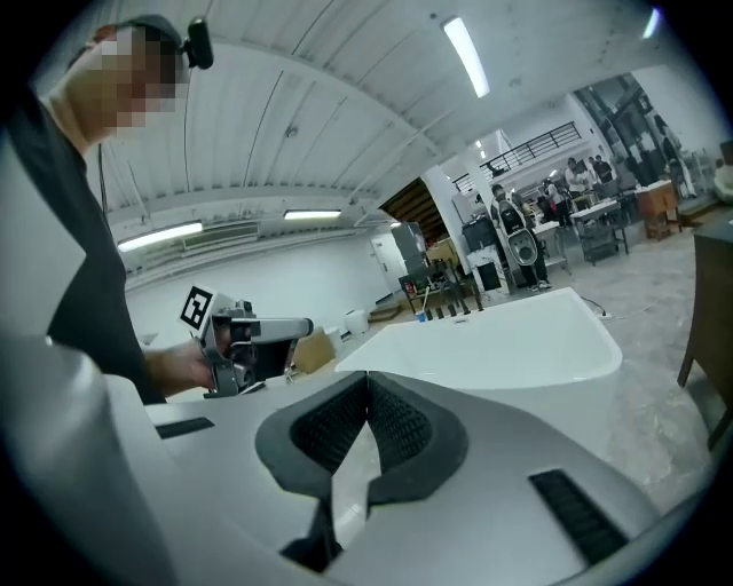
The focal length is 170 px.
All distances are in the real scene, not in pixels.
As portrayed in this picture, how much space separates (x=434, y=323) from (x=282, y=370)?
125.3 centimetres

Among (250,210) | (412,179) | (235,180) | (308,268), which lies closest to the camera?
(235,180)

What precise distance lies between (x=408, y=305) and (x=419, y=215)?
2480 millimetres

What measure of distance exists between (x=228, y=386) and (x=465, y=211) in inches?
197.72

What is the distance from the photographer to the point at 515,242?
1.763 m

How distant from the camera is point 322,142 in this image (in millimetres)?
1823

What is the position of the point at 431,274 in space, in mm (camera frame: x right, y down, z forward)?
(1209, -236, 3153)

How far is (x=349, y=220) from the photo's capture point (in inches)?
183.99

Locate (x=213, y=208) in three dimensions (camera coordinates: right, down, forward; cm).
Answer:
(-225.3, -114.3, 192.2)

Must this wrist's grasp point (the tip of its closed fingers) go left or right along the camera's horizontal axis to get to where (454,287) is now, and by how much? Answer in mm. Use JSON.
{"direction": "right", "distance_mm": 1670}

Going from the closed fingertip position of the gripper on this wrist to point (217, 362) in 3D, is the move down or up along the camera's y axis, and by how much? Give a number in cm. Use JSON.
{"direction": "down", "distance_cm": 4.0}

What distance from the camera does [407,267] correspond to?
4.186 metres

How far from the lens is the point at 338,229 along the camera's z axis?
14.946 feet

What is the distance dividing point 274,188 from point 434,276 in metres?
3.339

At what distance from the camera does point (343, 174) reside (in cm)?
270.9

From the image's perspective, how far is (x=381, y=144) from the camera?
2276 millimetres

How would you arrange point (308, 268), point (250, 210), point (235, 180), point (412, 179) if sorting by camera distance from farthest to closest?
point (308, 268) → point (412, 179) → point (250, 210) → point (235, 180)

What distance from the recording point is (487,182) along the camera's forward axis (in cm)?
228.9

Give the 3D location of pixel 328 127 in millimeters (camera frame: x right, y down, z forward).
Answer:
(-466, -1904, 1615)

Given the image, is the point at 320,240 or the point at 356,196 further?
the point at 320,240

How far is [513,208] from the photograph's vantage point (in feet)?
5.674

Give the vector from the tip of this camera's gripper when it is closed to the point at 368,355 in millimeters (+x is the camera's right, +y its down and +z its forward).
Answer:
(16, 514, 1263)

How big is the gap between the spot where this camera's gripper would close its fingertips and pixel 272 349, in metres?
0.182

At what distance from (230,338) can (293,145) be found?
2444 millimetres

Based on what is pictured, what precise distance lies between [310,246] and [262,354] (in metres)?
4.458

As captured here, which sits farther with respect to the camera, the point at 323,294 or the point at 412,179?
the point at 323,294

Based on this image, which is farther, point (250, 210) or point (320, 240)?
point (320, 240)
